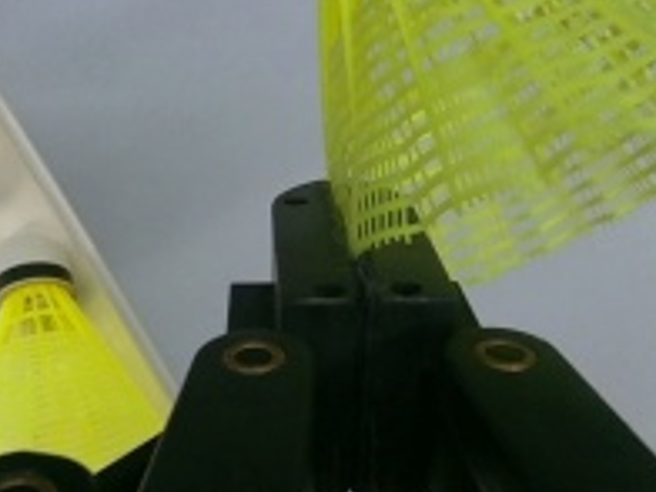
**Question:** the depth at the point at (172, 349), in m? Number only.
**Answer:** 0.267

**Question:** dist the point at (497, 343) to the point at (540, 443), in m? Number only.
**Answer:** 0.018

**Question:** Would you say the point at (607, 363) is behind the point at (366, 182), depth-wise, from the camera's view? Reply YES or NO.
**Answer:** YES

**Question:** Depth of the point at (497, 343) from the viewer, in m? Number only.
**Answer:** 0.083

**Question:** i need the depth for the point at (25, 175)
[m] Number only.
**Answer:** 0.259

**Question:** From the camera, how far is the point at (540, 443), in m? Number only.
**Answer:** 0.066

**Question:** How far does the point at (122, 383) lie from the point of view of this shot, in m? Number only.
**Answer:** 0.216

